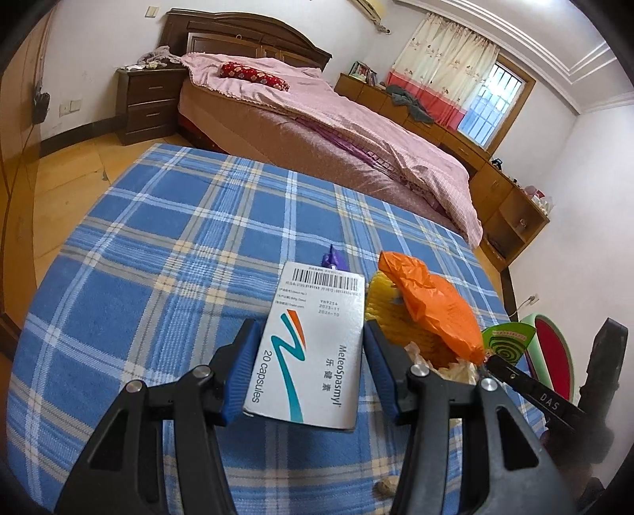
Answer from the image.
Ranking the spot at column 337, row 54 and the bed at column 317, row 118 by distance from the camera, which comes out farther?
It's the spot at column 337, row 54.
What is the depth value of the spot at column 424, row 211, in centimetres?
The spot at column 424, row 211 sits about 77.8 cm away.
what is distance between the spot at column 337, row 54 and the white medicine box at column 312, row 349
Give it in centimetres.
Around 356.8 cm.
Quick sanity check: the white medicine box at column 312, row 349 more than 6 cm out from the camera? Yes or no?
yes
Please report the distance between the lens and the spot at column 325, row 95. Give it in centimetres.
Roughly 162.2 cm.
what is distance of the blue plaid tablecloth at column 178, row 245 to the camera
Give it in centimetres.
About 17.0 cm from the camera.
